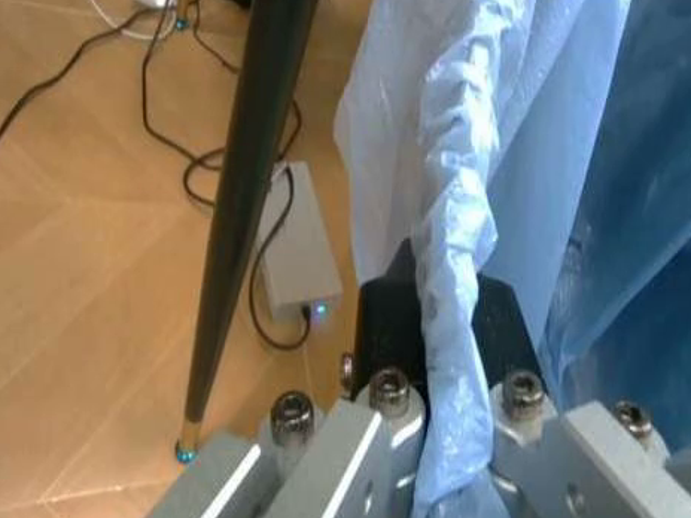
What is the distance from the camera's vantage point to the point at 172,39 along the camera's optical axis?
1141 mm

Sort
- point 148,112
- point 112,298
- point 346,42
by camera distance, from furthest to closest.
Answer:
point 346,42, point 148,112, point 112,298

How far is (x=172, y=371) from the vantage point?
2.692 ft

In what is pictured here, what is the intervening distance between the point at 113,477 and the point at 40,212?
1.252 feet

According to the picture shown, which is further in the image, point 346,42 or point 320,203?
point 346,42

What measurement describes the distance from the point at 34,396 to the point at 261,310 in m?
0.35

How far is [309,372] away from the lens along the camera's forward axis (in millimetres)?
883

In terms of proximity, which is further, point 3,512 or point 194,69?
point 194,69

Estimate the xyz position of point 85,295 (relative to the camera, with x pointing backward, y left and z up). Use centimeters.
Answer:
(-83.7, 42.6, -4.6)

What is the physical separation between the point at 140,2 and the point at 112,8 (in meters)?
0.06

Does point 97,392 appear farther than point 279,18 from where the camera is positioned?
Yes

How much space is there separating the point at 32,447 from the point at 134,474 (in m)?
0.14

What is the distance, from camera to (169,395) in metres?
0.80

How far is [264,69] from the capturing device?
38.5cm

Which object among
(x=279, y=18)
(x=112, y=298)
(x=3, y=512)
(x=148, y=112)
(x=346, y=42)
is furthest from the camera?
(x=346, y=42)

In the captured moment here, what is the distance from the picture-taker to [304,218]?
0.99m

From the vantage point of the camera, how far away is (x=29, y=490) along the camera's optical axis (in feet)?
2.29

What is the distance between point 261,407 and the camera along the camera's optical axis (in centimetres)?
83.6

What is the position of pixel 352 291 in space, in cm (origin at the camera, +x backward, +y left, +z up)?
(-98.0, -1.8, -4.9)

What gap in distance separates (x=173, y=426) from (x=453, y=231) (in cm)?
77.3

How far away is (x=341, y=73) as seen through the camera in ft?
4.15

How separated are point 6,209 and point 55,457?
1.136ft

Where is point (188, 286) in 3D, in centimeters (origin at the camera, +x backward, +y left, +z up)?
(-89.2, 27.7, -3.8)
